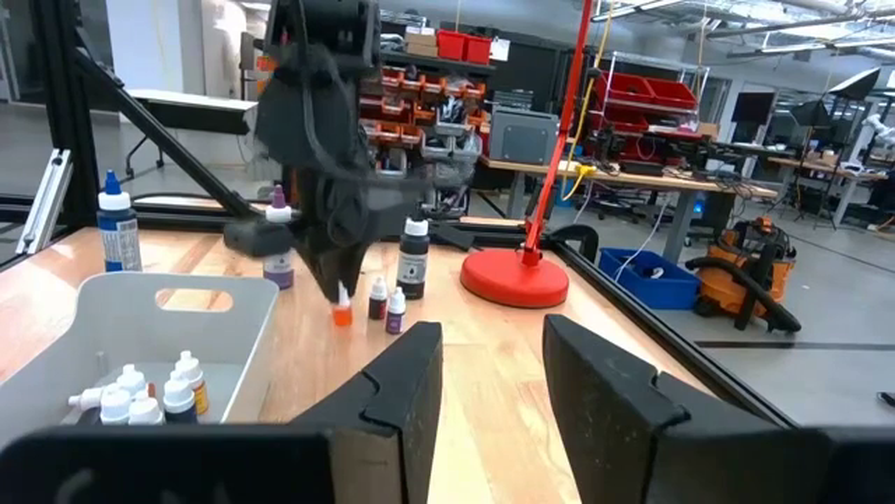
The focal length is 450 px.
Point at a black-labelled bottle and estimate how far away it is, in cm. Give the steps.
Location: (414, 238)
Edges: (409, 299), (417, 222)
Apparent size = sqrt((417 - 409)^2 + (299 - 222)^2) = 77 px
True size: about 9.3 cm
Depth = focal length * true size / apparent size = 450 * 9.3 / 77 = 54.4 cm
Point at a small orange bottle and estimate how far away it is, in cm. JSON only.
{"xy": [343, 319], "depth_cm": 45.5}
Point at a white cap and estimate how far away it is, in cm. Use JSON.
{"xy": [116, 398], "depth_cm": 27.8}
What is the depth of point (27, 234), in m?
0.541
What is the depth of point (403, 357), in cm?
7.9
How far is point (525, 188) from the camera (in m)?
2.762
